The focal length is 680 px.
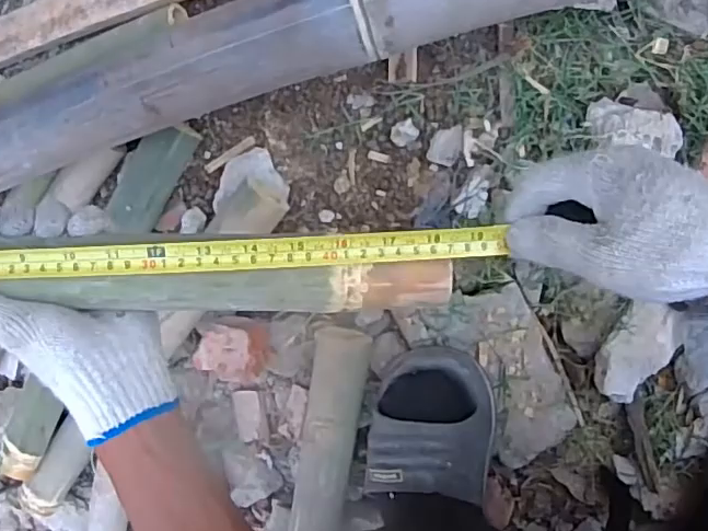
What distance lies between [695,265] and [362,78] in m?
0.364

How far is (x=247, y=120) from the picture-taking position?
599mm

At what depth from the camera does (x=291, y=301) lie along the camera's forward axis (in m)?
0.373

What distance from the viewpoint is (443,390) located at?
533mm

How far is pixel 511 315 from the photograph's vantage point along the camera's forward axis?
0.560 metres

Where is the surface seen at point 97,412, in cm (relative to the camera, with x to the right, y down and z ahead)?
(-14.4, 8.5, 35.5)

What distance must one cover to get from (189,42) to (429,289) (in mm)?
242

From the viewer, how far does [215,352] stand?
58.0 centimetres

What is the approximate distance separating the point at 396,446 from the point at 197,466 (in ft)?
0.688

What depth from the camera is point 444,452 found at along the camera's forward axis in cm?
52.7

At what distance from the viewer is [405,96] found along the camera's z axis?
1.866ft

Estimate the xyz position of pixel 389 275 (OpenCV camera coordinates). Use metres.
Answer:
(0.020, 0.006, 0.382)

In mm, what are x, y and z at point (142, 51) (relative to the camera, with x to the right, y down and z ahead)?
(-153, -153, 453)

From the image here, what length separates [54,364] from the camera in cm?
34.3

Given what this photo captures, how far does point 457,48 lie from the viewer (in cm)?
56.9

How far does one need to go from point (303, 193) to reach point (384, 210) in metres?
0.076
